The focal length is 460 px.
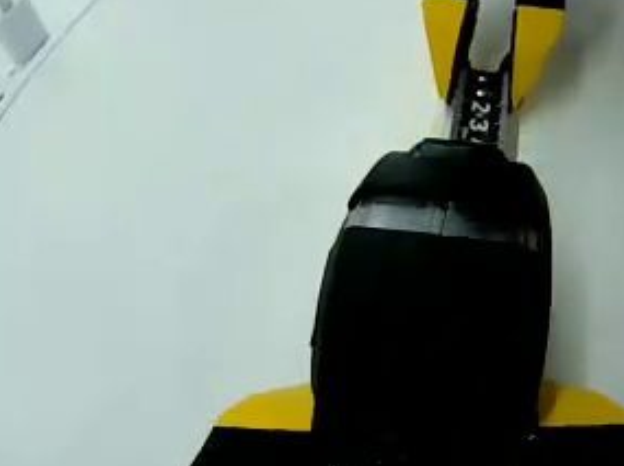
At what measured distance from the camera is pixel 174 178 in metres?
0.228

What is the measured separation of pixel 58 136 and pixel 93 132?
0.038 meters

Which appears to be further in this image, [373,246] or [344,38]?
[344,38]

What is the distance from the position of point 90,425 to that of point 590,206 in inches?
9.05

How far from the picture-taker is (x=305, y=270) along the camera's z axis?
182mm

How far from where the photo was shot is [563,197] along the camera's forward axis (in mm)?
163

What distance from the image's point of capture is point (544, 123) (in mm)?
182

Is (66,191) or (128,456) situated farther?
(66,191)

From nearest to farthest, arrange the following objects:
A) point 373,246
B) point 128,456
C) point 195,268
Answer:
point 373,246 < point 128,456 < point 195,268

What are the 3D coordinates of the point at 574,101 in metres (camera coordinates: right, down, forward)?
(0.120, -0.060, 0.183)

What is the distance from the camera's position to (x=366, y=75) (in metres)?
0.227

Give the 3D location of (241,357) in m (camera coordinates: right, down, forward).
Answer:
(-0.028, 0.047, 0.171)

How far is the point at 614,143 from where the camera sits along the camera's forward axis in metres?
0.167

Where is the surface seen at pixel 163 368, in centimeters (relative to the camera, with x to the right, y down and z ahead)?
(-6.3, 5.5, 17.9)

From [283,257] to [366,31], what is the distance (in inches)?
5.60

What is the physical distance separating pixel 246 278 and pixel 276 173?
0.052 metres

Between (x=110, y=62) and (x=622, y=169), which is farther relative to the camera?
(x=110, y=62)

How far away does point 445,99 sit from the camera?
0.197 meters

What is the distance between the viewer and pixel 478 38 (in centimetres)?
22.1

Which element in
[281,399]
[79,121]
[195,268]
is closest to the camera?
[281,399]

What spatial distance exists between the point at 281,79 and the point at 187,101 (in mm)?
59

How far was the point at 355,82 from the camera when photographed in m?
0.227

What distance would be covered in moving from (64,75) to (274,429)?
0.347 metres
